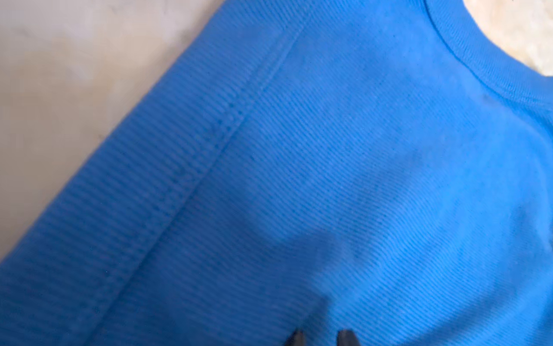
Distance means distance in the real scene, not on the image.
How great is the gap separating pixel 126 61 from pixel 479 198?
15.5 cm

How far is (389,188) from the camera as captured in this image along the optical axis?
0.111 meters

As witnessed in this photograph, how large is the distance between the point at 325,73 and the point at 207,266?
74mm

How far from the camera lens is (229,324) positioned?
86 millimetres

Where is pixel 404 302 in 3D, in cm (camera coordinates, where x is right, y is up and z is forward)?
(5.2, -4.9, 10.9)

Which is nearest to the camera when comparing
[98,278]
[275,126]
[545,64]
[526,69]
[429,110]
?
[98,278]

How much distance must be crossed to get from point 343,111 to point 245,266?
0.205 ft

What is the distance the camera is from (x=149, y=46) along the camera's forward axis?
0.301ft

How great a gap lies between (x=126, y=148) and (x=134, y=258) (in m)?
0.027

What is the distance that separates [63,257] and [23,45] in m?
0.049

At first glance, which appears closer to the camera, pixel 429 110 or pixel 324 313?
pixel 324 313

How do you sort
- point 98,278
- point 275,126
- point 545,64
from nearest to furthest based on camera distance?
point 98,278, point 275,126, point 545,64

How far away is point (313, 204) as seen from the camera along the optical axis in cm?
10.2

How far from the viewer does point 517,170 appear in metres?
0.150

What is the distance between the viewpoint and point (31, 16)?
8.2 centimetres

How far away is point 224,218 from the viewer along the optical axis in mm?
91

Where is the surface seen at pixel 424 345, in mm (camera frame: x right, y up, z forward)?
(61, -67, 110)

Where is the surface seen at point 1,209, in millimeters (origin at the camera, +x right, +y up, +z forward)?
(-62, -8, 76)

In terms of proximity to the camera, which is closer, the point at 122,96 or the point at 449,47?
the point at 122,96

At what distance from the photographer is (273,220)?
3.80 inches

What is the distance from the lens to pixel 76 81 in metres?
0.084

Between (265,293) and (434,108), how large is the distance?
0.346ft

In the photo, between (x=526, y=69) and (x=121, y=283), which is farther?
(x=526, y=69)
